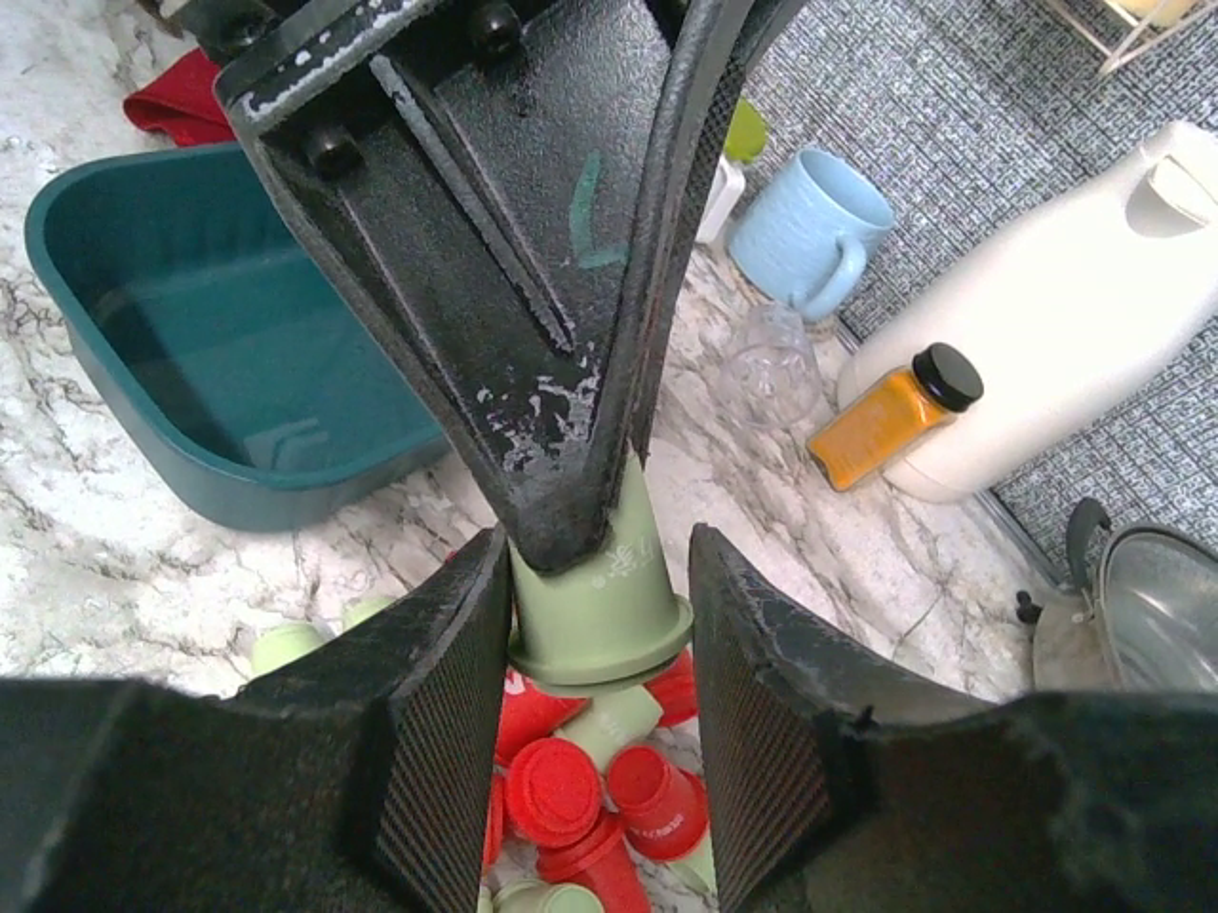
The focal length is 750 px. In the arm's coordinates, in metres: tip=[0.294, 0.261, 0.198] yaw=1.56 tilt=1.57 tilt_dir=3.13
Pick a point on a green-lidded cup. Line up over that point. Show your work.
Green-lidded cup: at (602, 626)
Going straight down, the gripper lands at: (381, 791)
Error right in the picture ~ 0.000 m
Error up in the picture ~ -0.021 m, after correcting for the viewing angle (in raw pixels, the point is above the landing spot)
Picture right, in the arm's axes = (cos(yaw), sin(yaw)) = (cos(1.56), sin(1.56)) = (0.011, 1.000)
Picture up, in the arm's axes = (-sin(yaw), cos(yaw)) = (-1.000, 0.011)
Move = error right * picture right + error up * picture up = 0.000 * (0.011, 1.000) + (-0.021) * (-1.000, 0.011) = (0.021, 0.000) m
Goal = tip + move = (0.294, 0.261) + (0.021, 0.000) = (0.315, 0.261) m
Distance to move = sqrt(0.021**2 + 0.000**2) = 0.021 m
Lined up before moving (within 0.02 m)? 0.021 >= 0.02, so no
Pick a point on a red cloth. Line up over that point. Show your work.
Red cloth: at (179, 105)
Going straight down, the gripper lands at: (381, 791)
Error right in the picture ~ -0.178 m
Error up in the picture ~ 0.312 m
Picture right, in the arm's axes = (cos(yaw), sin(yaw)) = (cos(1.56), sin(1.56)) = (0.011, 1.000)
Picture up, in the arm's axes = (-sin(yaw), cos(yaw)) = (-1.000, 0.011)
Move = error right * picture right + error up * picture up = -0.178 * (0.011, 1.000) + 0.312 * (-1.000, 0.011) = (-0.314, -0.175) m
Goal = tip + move = (0.294, 0.261) + (-0.314, -0.175) = (-0.020, 0.086) m
Distance to move = sqrt((-0.314)**2 + (-0.175)**2) = 0.359 m
Lined up before moving (within 0.02 m)? 0.359 >= 0.02, so no
